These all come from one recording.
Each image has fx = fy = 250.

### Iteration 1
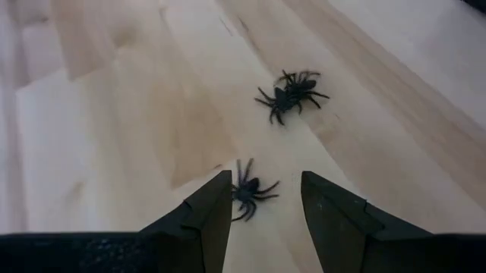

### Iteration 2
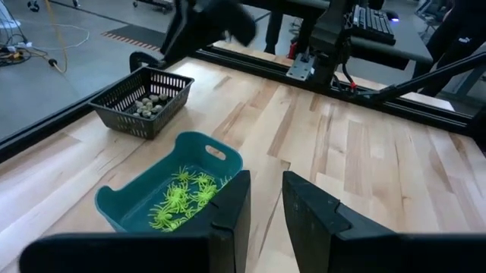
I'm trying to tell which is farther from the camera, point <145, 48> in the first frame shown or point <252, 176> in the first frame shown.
point <145, 48> in the first frame shown

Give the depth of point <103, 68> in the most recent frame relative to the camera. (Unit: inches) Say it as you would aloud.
ninety inches

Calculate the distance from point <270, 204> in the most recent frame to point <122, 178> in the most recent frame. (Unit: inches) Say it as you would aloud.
eight inches

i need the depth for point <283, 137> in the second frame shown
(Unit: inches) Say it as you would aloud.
eighteen inches

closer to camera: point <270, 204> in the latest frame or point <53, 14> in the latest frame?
point <270, 204> in the latest frame

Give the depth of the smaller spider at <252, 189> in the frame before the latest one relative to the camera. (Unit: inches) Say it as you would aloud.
five inches

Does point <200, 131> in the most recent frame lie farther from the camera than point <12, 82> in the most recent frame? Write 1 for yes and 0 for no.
0

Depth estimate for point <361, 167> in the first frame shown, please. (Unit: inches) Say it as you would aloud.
five inches

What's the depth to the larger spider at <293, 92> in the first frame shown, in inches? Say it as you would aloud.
six inches

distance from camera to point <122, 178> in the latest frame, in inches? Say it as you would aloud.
thirteen inches

